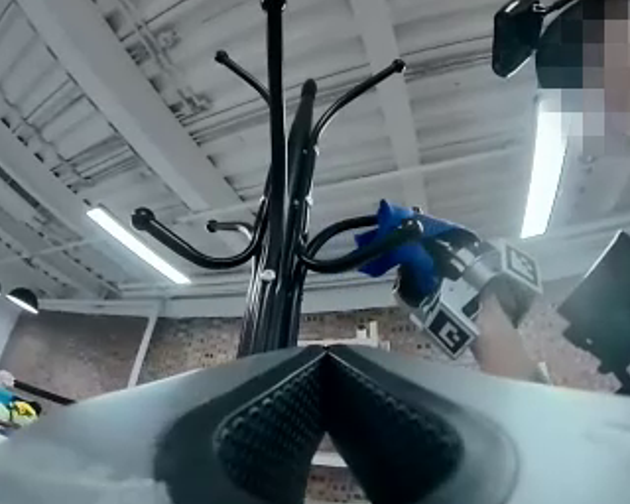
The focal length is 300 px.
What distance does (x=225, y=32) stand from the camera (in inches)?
56.20

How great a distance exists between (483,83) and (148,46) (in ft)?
7.267

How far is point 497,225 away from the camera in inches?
107.59

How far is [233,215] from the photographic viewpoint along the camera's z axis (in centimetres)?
263.4

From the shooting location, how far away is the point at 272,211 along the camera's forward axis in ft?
0.929

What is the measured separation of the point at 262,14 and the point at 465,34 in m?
1.190

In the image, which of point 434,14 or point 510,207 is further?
point 510,207

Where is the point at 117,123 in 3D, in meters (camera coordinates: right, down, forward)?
(-1.344, -0.818, 1.654)

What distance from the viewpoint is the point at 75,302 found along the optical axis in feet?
15.180

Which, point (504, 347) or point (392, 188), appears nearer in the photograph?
point (504, 347)

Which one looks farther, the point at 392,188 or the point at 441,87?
the point at 392,188

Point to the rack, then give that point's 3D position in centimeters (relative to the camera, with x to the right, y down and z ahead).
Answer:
(276,195), at (-3.7, -5.3, 27.9)

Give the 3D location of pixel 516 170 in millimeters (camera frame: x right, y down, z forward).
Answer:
(1691, -631, 2122)

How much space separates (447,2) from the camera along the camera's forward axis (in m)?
1.168

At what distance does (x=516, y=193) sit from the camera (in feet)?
7.707

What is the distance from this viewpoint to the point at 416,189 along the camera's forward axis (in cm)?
208.7

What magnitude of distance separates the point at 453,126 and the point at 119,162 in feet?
9.472

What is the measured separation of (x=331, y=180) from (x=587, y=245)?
101.57 inches
